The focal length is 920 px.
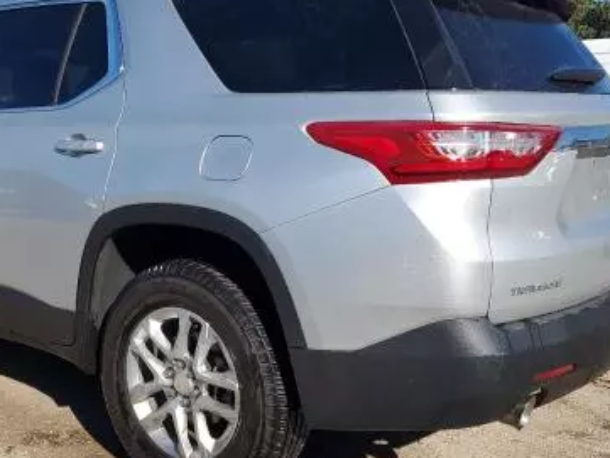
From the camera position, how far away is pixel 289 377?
312cm

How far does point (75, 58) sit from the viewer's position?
12.4ft

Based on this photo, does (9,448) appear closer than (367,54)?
No

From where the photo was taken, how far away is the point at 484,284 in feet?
9.25

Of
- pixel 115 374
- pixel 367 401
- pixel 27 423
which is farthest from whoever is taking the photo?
pixel 27 423

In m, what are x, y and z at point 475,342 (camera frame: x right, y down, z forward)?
(0.51, 0.34, 2.81)

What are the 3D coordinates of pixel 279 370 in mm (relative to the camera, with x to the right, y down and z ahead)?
(-87, 476, 3095)

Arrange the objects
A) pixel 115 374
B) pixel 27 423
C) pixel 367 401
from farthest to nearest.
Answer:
pixel 27 423
pixel 115 374
pixel 367 401

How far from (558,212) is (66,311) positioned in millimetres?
1893

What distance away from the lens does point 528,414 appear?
10.3 feet

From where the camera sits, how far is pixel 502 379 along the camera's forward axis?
9.37ft

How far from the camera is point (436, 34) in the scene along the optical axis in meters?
2.98

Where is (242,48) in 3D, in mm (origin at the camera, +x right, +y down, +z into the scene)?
(-227, -656, 3314)

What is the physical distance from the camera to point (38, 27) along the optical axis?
3996mm

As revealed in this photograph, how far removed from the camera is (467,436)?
13.5ft

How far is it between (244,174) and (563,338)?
3.76 ft

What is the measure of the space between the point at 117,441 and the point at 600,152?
7.40ft

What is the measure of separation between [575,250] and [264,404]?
1138 mm

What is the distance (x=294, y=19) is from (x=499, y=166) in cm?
92

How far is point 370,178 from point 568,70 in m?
1.03

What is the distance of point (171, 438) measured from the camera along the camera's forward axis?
3408mm

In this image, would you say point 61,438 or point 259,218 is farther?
point 61,438

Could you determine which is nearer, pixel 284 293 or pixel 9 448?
pixel 284 293
